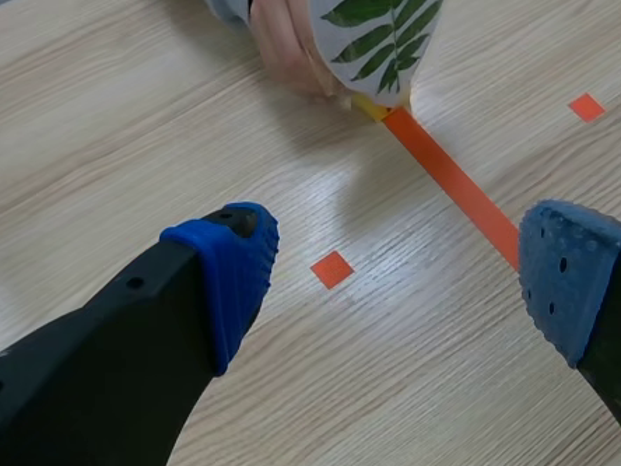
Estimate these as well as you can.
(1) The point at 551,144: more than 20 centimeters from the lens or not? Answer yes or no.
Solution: yes
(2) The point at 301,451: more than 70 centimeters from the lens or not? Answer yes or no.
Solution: no
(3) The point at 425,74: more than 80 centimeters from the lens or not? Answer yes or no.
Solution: no
